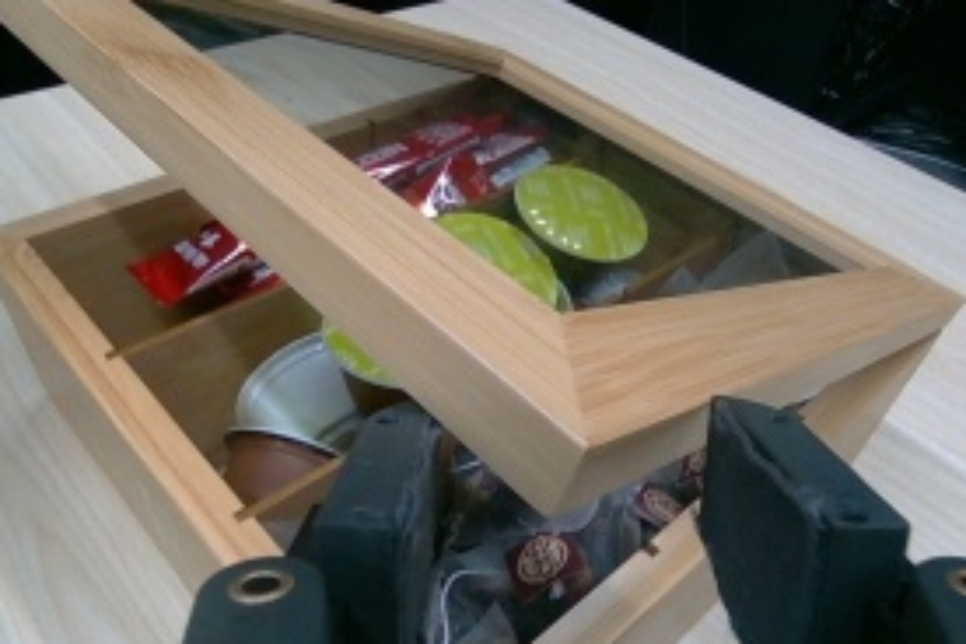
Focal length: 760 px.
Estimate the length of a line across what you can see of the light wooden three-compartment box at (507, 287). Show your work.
Real size ≈ 30.1 cm
Edges: (1, 287), (943, 287)
Size in pixels = 943 - 1 = 942 px
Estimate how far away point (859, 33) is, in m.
1.766
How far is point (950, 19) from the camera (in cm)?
173.8
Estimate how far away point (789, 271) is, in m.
0.267
